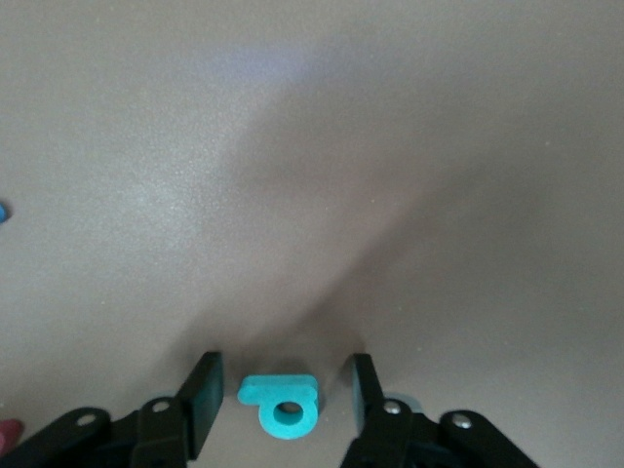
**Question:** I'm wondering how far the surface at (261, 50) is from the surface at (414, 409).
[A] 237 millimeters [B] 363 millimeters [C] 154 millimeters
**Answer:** C

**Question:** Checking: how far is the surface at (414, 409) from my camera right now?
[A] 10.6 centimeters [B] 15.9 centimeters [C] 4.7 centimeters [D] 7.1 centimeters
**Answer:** B

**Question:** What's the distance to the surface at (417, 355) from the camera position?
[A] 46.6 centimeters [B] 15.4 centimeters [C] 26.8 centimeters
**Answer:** B

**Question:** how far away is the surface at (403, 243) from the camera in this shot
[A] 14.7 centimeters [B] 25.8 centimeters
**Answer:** A

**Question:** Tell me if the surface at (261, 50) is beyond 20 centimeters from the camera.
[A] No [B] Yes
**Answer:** A

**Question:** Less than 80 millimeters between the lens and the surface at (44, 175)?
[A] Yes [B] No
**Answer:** B

